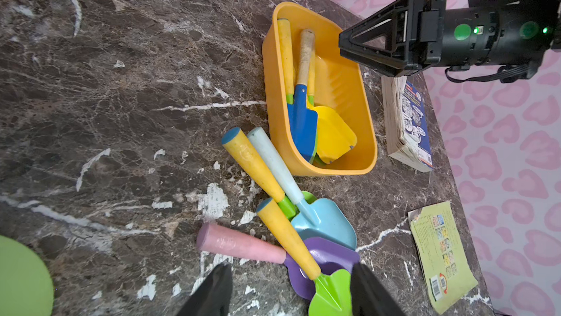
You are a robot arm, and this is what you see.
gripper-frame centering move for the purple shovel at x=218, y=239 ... Left 7.2 centimetres; down 9.1 centimetres
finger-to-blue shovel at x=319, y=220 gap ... 21.5 centimetres
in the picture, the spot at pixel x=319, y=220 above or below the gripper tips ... Above
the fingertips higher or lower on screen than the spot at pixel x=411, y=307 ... Higher
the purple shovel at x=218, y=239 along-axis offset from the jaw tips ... 10.0 centimetres
